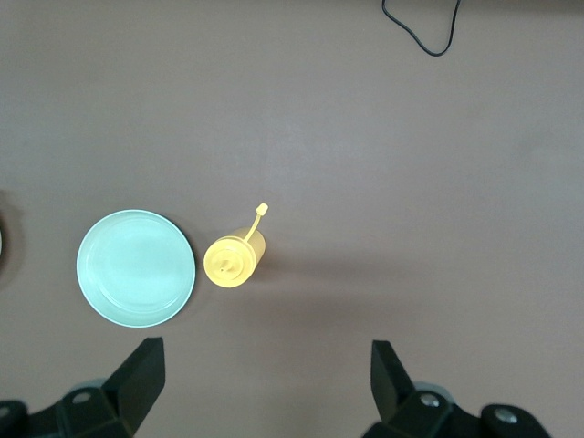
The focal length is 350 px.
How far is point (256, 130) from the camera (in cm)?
58.7
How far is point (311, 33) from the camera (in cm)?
57.5
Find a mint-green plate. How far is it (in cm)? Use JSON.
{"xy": [134, 257], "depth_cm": 59.8}
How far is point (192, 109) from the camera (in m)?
0.586
